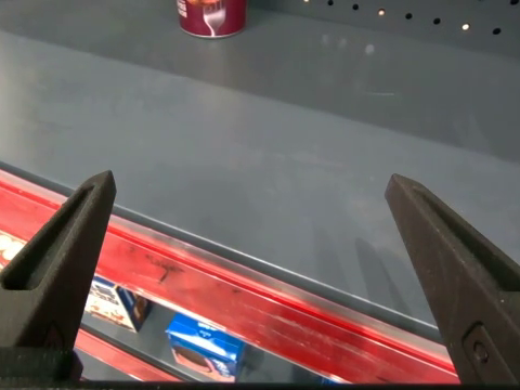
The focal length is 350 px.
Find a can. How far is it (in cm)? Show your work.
Location: (211, 17)
Edge pixels: (179, 18), (245, 18)
Span in the image = 245 - 179 = 66 px
Real span: about 6.8 cm
Distance from the camera = focal length * real span / span in the image = 350 * 6.8 / 66 = 36.1 cm
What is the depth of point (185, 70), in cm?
31.6
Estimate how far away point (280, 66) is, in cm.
32.1
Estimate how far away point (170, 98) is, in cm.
29.1
